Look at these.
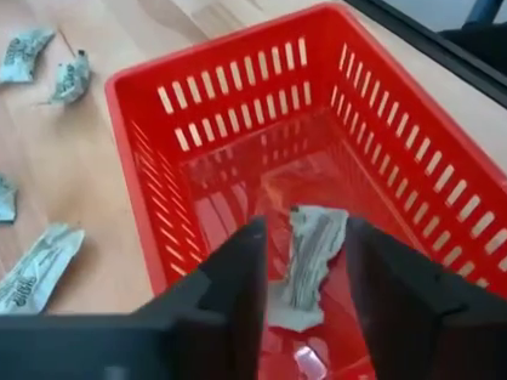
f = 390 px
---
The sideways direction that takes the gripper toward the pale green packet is left.
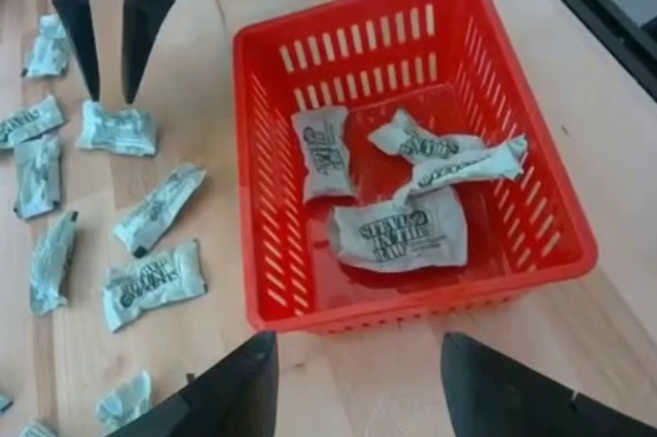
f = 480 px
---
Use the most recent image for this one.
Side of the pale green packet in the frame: left.
